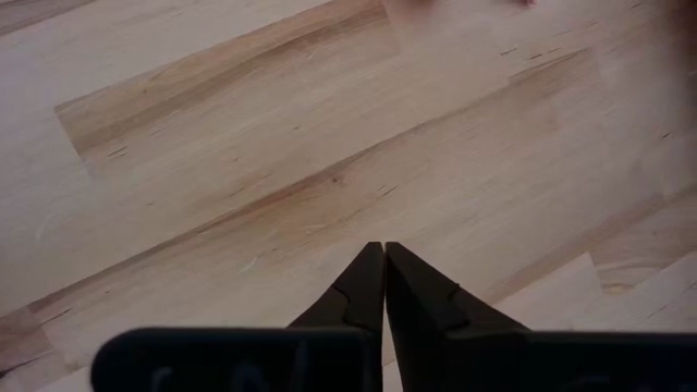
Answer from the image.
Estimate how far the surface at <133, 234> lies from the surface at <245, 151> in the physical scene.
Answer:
about 8.0 centimetres
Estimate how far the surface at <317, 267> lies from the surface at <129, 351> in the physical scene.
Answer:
about 19.2 centimetres
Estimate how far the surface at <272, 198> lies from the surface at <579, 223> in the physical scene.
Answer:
about 22.8 centimetres
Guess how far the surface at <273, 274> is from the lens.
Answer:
about 22.0 centimetres
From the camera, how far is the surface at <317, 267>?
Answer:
about 22.6 centimetres
